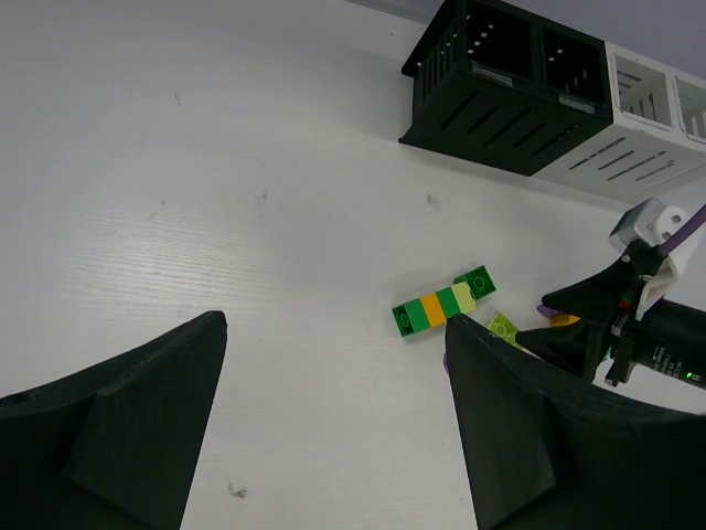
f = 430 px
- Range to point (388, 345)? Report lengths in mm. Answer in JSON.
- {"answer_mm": 439}
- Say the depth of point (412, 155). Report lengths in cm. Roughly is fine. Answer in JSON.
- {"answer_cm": 51}
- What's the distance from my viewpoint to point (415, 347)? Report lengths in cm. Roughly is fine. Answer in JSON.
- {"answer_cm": 45}
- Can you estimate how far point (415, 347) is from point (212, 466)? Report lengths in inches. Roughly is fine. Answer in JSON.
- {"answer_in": 9}
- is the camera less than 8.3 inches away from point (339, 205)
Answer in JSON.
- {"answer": false}
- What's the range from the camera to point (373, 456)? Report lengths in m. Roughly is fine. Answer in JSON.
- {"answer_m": 0.41}
